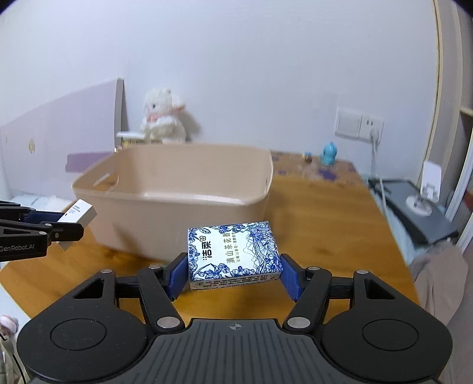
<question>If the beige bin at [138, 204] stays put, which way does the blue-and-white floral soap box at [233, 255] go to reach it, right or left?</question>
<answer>Left</answer>
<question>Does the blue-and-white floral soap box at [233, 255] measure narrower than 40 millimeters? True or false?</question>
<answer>False</answer>
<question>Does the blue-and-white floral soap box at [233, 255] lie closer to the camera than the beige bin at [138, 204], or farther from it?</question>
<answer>Closer</answer>
